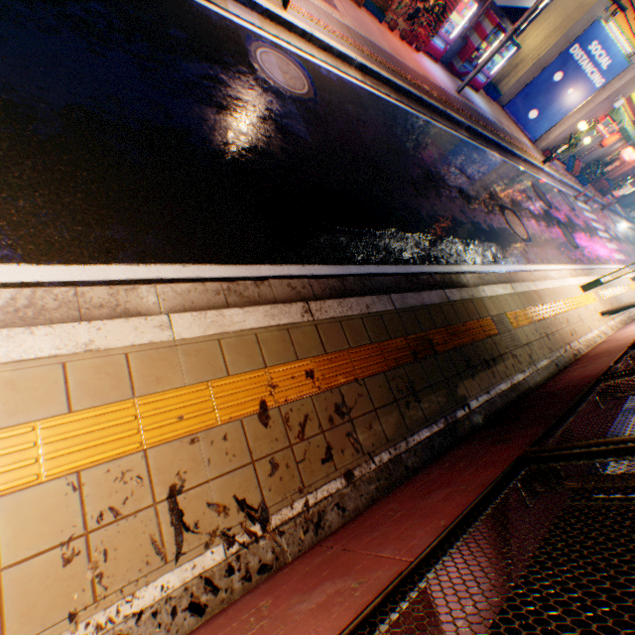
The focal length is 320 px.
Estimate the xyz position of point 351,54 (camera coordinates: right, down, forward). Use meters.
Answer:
(0.82, -6.35, 7.65)

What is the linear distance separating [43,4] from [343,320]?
473cm

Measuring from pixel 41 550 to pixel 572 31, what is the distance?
23271 millimetres

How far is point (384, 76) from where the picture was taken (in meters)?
8.30

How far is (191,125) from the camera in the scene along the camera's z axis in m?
3.88

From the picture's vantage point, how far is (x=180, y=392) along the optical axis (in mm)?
2299

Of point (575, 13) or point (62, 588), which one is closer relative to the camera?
point (62, 588)

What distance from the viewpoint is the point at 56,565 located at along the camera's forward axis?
1.63 m

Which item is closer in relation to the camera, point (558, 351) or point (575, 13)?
point (558, 351)

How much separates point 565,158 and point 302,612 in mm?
27850

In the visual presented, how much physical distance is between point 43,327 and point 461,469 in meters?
3.29

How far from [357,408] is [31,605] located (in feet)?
8.02

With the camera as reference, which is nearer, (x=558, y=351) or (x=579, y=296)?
(x=558, y=351)

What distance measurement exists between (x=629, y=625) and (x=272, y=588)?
316 centimetres

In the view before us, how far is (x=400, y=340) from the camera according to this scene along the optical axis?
394 cm

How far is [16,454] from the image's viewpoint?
5.65ft

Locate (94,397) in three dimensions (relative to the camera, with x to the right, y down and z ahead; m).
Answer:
(-1.42, 0.51, 2.02)

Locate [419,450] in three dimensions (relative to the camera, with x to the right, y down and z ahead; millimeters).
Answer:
(1059, 1390, 3307)

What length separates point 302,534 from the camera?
232cm

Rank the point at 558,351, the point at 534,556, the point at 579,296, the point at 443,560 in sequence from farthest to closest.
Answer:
the point at 579,296 > the point at 558,351 > the point at 534,556 > the point at 443,560

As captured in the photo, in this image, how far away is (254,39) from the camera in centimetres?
573

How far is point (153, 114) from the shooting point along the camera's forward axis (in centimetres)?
362

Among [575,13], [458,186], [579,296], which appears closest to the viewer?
[458,186]
